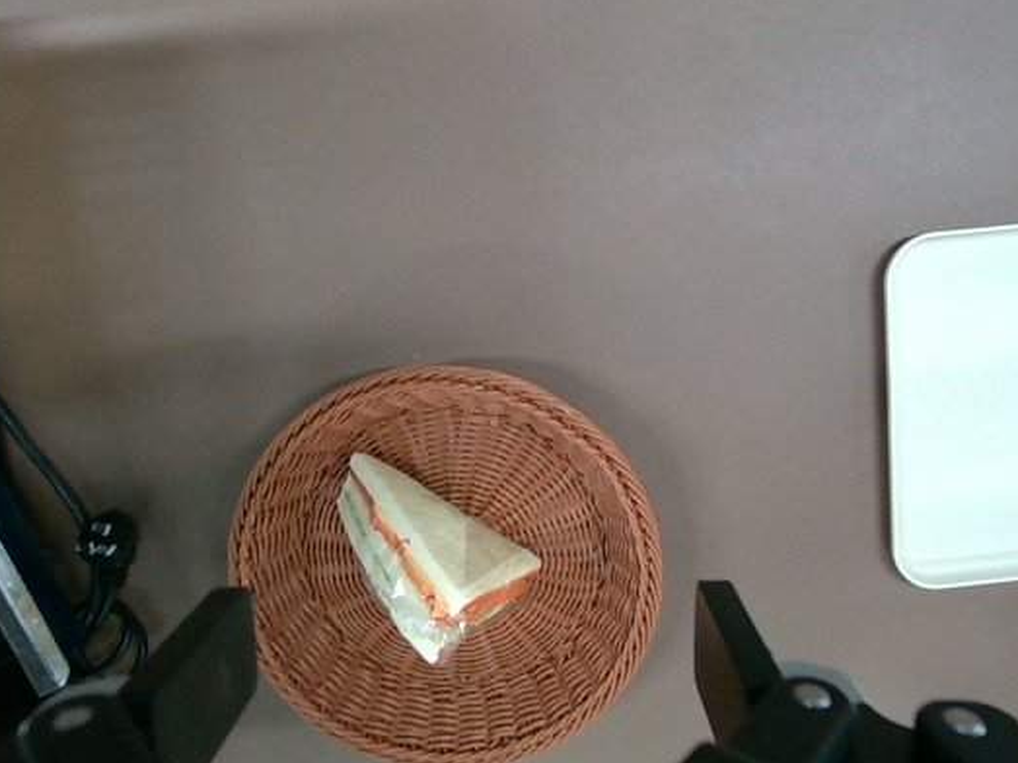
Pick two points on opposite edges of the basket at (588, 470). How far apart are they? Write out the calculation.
Physical span ≈ 29.0 cm
Edge pixels: (378, 374), (519, 758)
Apparent span = √((519 − 378)² + (758 − 374)²) = 409 px
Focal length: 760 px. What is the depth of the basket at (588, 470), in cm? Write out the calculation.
Depth = focal length × physical span ÷ apparent span = 760 × 29.0 ÷ 409 = 53.9 cm
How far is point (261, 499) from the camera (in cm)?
50.1
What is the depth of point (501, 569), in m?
0.489
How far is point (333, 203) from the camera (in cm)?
51.6
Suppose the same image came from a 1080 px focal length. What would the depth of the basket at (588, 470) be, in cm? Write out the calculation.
Depth = focal length × physical span ÷ apparent span = 1080 × 29.0 ÷ 409 = 76.6 cm
